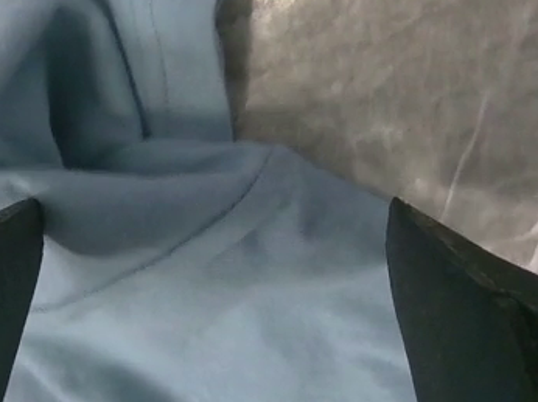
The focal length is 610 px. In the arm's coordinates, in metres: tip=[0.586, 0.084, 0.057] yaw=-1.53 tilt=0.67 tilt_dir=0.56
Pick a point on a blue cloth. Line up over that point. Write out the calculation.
Blue cloth: pixel (212, 365)
Going straight down, the gripper lands at: (242, 184)
Offset right in the image ≈ -0.015 m
Offset up in the image ≈ -0.071 m
Image right, in the arm's axes = (cos(yaw), sin(yaw)) = (cos(-1.53), sin(-1.53)) = (0.041, -0.999)
Image up, in the arm's axes = (-sin(yaw), cos(yaw)) = (0.999, 0.041)
Move = offset right · image right + offset up · image up = -0.015 · (0.041, -0.999) + (-0.071) · (0.999, 0.041) = (-0.072, 0.012) m
Target = tip + move = (0.586, 0.084) + (-0.072, 0.012) = (0.514, 0.096) m
Distance to move = √((-0.072)² + 0.012²) = 0.073 m
Lined up already (within 0.02 m)? 0.073 ≥ 0.02, so no
